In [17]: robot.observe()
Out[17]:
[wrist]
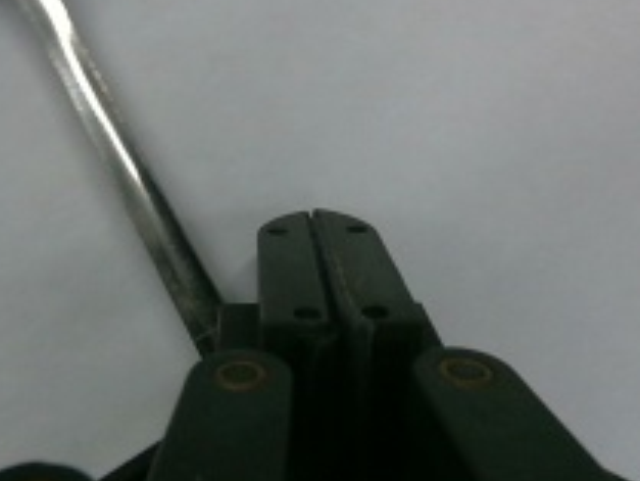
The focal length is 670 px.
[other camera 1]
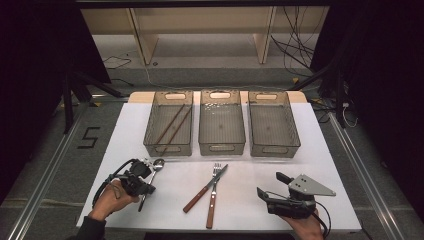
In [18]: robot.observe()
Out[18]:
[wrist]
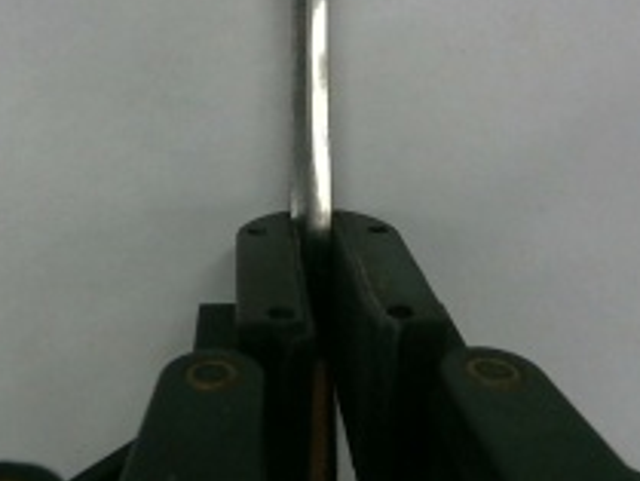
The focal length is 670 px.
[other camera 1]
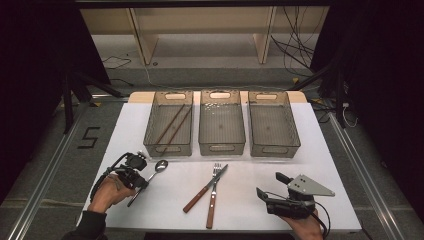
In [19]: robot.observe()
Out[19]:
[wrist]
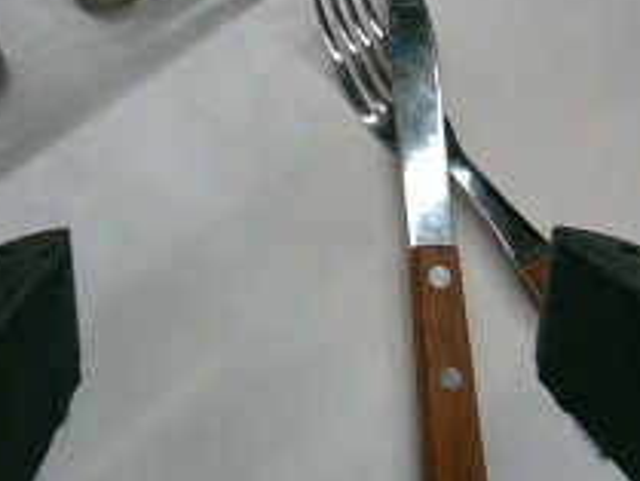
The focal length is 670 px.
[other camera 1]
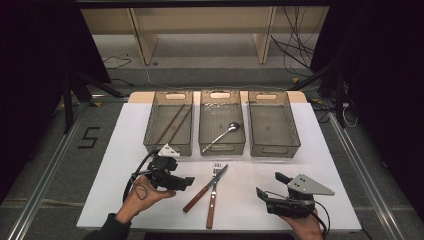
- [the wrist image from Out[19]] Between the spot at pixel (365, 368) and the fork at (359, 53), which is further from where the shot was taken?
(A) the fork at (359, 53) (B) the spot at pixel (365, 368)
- (A) the fork at (359, 53)
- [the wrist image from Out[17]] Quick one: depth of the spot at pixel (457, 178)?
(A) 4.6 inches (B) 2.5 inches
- (A) 4.6 inches
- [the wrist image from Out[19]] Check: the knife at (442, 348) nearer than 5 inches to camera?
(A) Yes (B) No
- (B) No
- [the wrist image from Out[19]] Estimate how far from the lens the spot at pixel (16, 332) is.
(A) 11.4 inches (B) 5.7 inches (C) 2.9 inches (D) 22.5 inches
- (C) 2.9 inches
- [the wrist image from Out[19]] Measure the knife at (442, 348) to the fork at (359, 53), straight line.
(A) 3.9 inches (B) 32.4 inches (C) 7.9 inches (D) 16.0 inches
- (A) 3.9 inches
